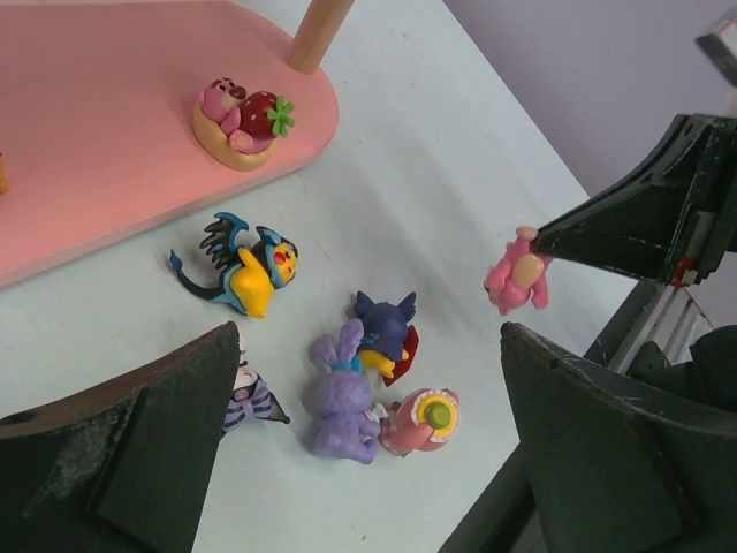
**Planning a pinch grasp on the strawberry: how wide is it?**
3.1 cm

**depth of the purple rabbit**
27.1 cm

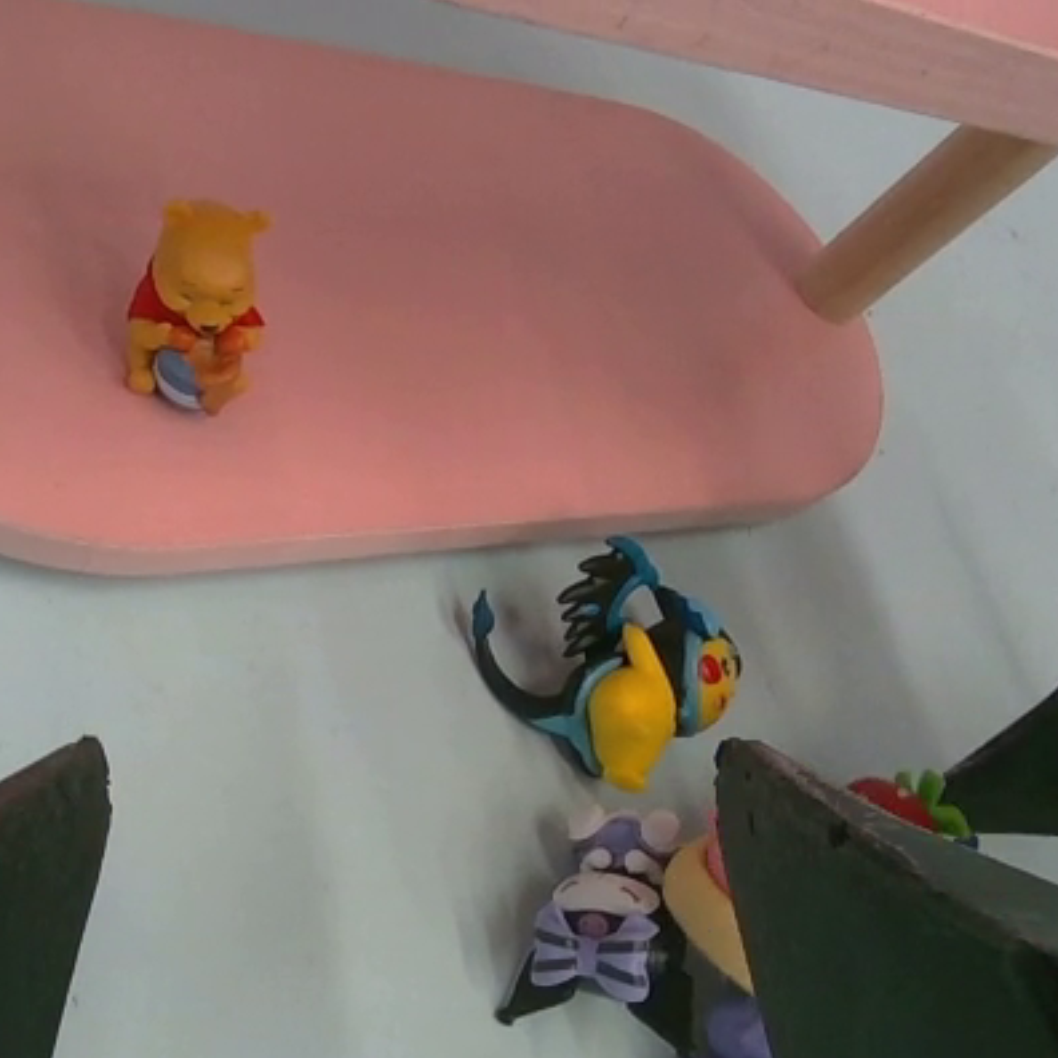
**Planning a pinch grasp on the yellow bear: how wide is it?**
2.9 cm

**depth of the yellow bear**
23.6 cm

